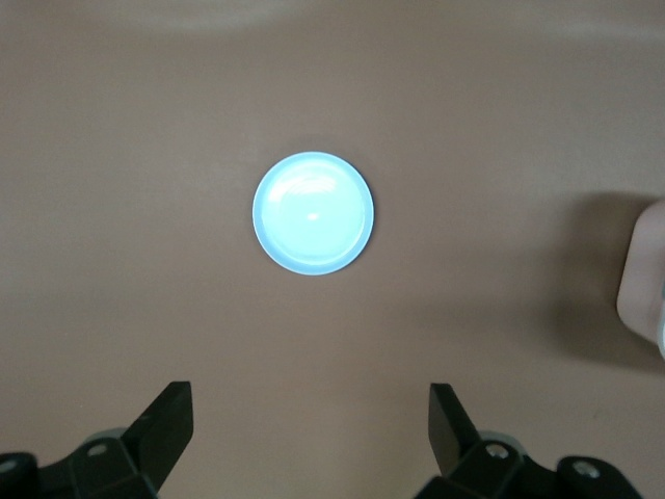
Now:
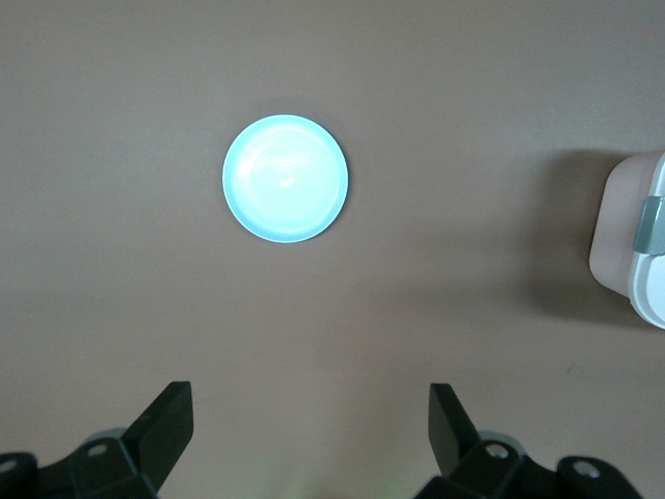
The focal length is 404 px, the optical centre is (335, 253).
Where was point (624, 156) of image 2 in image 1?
[655, 199]
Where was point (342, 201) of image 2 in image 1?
[367, 236]
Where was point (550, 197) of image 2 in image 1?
[576, 237]
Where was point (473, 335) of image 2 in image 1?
[495, 373]
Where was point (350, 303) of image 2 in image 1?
[372, 335]
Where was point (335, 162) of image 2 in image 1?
[361, 198]
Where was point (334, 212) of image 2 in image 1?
[358, 246]
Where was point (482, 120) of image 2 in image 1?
[508, 160]
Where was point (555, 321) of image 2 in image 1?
[581, 364]
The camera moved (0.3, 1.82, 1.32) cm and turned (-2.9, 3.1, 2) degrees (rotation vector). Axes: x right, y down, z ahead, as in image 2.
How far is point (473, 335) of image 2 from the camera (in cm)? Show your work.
Match in image 1: (495, 373)
Lens distortion: small
Without the rotation = (495, 373) rotated by (2.9, -3.1, -2) degrees = (472, 344)
Disparity in y = 344 − 335 = 9 px, too small to triangulate
Estimated depth ≈ 64.0 cm
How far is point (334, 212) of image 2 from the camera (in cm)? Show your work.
Match in image 1: (358, 246)
Lens distortion: small
Without the rotation = (358, 246) rotated by (2.9, -3.1, -2) degrees = (336, 225)
Disparity in y = 225 − 212 = 13 px
Pixels from centre = 225 − 253 = -28 px
Depth = (focal length × move down − pixels from centre × move ahead) / disparity = (404 × 1.82 − (-28) × 1.32) / 13 = (735.28 − (-36.96)) / 13 = 772.24 / 13 = 59.4 cm
